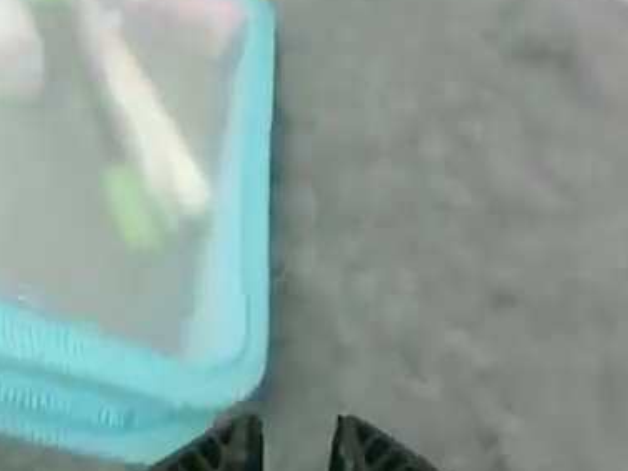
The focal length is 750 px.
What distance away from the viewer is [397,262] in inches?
9.62

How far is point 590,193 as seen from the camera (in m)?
0.29

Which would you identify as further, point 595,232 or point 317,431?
point 595,232

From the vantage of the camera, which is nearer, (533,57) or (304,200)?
(304,200)

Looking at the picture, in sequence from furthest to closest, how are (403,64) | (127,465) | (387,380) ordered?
(403,64), (387,380), (127,465)

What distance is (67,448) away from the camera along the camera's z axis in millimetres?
176

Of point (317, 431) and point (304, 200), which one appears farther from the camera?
point (304, 200)

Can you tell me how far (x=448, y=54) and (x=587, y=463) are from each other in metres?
0.18

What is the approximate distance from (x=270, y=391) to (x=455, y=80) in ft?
0.54

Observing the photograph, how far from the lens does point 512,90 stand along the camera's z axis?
0.32 metres

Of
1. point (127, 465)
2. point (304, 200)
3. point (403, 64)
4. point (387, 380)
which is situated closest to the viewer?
point (127, 465)

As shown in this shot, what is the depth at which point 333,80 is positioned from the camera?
0.957ft

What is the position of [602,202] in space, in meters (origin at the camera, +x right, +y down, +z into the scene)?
(0.110, -0.013, 0.287)

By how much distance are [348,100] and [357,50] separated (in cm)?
3.0

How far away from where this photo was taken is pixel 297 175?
25.7 cm

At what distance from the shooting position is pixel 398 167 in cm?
27.2

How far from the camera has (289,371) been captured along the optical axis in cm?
20.9

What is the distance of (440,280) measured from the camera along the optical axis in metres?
0.24

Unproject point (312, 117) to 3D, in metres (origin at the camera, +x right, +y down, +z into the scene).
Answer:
(-0.001, -0.043, 0.276)

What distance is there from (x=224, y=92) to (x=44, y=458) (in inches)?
5.44

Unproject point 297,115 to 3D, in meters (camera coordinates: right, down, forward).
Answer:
(-0.006, -0.043, 0.275)

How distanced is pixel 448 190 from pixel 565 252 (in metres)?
0.05

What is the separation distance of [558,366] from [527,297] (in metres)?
0.03
